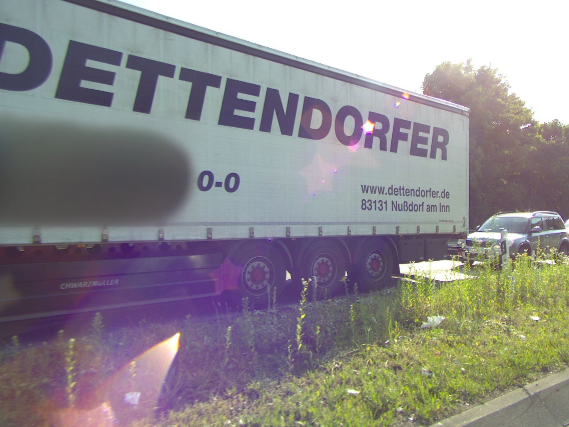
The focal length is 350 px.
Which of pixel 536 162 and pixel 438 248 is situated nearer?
pixel 438 248

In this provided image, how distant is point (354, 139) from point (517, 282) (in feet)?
12.0

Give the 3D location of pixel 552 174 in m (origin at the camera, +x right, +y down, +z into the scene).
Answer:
(30.07, -4.24, 38.78)

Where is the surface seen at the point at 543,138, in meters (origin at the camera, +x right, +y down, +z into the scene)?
(27.81, -7.72, 37.12)

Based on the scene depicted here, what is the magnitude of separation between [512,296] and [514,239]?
529 cm

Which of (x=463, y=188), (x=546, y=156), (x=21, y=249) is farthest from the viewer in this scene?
(x=546, y=156)

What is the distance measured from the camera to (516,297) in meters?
5.56

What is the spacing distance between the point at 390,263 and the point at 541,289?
253 cm

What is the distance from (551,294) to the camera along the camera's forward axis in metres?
5.42

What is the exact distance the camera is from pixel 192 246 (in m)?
6.73

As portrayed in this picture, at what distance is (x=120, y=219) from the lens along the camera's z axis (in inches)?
172

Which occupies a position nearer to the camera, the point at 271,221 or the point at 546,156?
the point at 271,221

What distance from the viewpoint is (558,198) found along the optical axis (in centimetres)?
4284

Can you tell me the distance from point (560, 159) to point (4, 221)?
4976 cm

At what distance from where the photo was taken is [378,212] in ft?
22.4

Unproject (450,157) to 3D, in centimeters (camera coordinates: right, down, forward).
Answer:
(386, -125, 811)

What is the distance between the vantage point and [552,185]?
124ft

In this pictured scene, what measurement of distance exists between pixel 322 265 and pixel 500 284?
9.65 feet

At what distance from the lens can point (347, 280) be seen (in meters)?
7.25

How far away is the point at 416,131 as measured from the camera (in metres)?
7.51

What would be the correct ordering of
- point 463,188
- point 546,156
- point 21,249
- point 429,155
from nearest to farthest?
point 21,249
point 429,155
point 463,188
point 546,156

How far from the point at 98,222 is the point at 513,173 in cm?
4698
